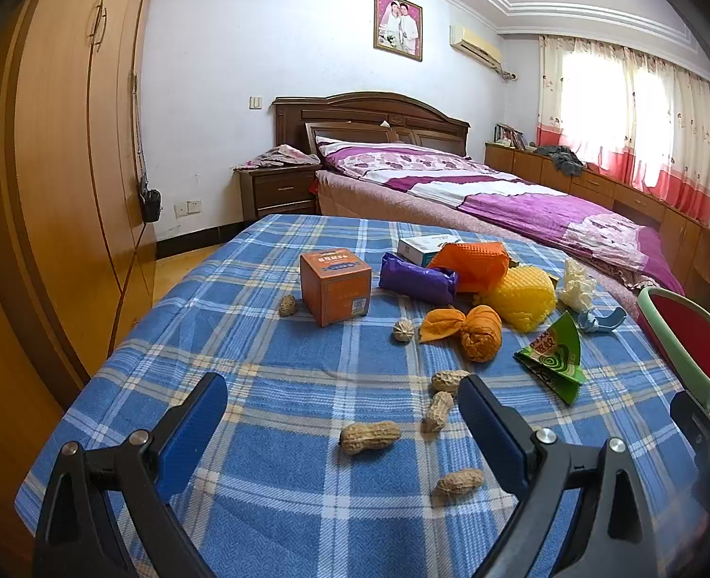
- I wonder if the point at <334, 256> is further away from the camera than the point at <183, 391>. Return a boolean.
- true
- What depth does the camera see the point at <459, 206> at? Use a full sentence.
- Relative to the camera, the point at <459, 206> sits at a depth of 103.0 cm.
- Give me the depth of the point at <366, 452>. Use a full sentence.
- Measured from the camera, the point at <366, 452> is 13.7 cm away.
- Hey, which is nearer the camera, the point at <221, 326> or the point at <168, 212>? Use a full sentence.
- Looking at the point at <221, 326> and the point at <168, 212>, what sits nearer the lens is the point at <221, 326>.
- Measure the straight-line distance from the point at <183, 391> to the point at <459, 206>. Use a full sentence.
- The distance separating the point at <183, 391> and the point at <459, 206> is roughly 108.1 cm.
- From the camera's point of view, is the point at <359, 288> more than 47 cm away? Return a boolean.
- false
